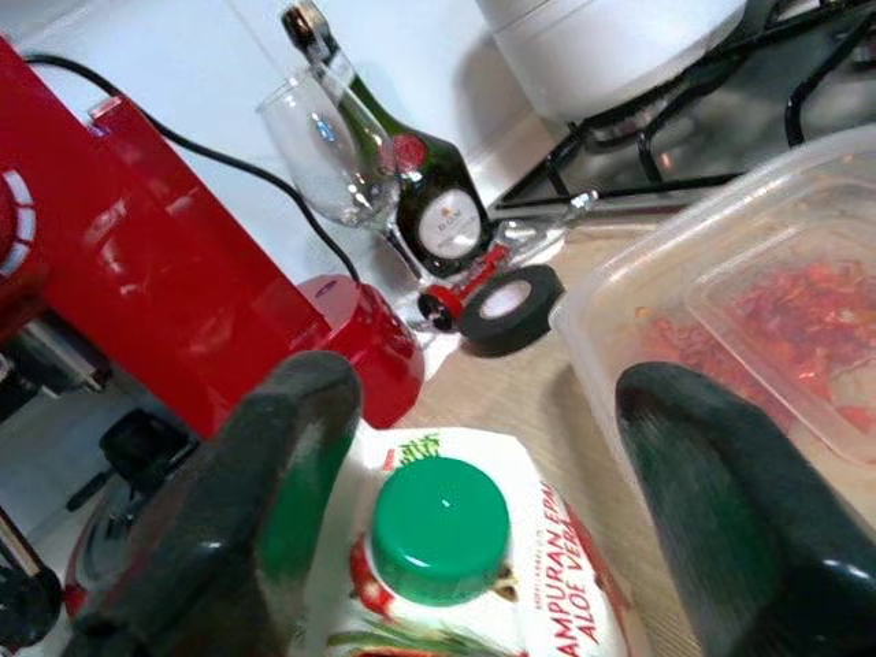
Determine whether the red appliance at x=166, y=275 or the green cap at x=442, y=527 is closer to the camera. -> the green cap
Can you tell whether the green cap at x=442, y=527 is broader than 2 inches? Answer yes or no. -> no
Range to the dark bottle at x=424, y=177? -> about 44.7 centimetres
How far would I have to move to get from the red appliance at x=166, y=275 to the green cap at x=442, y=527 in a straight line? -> about 24.0 centimetres
